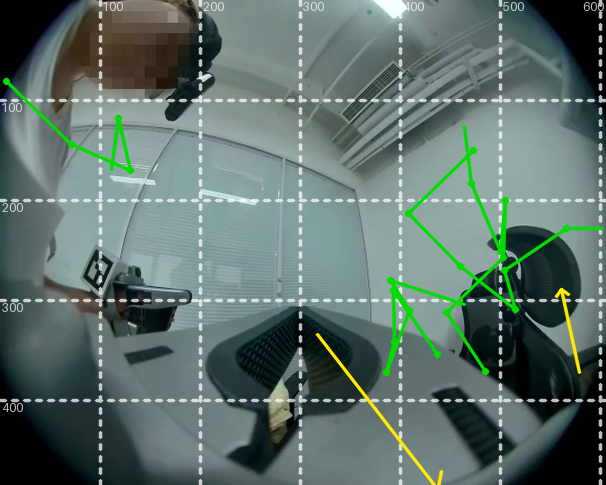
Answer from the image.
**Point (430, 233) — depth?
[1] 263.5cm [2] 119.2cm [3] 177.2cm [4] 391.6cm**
2

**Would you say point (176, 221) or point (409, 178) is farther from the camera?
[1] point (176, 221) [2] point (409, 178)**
2

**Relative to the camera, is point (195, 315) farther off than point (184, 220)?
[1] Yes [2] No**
2

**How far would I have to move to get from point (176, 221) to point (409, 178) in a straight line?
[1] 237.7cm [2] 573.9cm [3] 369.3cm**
1

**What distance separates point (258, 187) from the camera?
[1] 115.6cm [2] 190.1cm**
1

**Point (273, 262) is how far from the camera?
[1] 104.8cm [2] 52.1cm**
1

